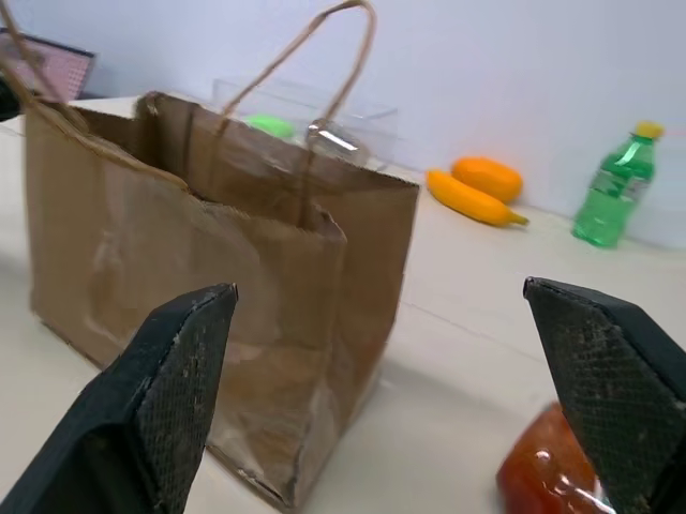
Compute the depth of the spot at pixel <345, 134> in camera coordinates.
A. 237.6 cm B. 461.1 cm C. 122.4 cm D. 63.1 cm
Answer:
D
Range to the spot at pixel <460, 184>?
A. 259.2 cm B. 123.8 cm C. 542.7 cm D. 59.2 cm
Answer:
D
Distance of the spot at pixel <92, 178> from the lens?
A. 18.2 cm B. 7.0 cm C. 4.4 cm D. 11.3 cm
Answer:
A
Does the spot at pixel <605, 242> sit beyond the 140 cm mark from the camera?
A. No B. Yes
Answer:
A
